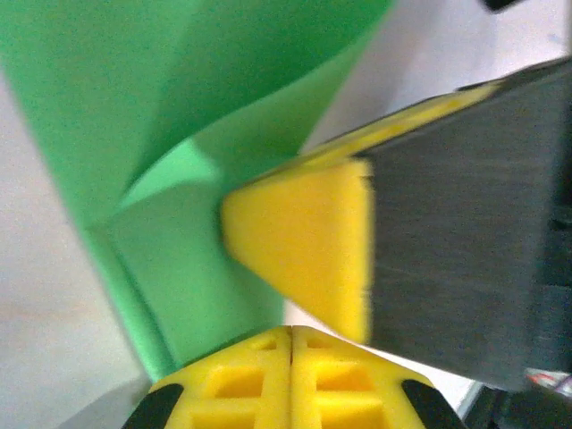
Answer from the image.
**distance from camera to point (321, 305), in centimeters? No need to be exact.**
Depth: 7 centimeters.

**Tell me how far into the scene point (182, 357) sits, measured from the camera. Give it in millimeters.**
Close to 86 millimeters.

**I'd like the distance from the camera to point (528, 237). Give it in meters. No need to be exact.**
Estimated at 0.06 meters.

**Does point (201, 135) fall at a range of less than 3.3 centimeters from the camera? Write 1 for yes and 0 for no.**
0

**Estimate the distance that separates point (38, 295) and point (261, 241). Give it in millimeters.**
About 42 millimeters apart.

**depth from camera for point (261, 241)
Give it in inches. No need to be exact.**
Looks like 3 inches.

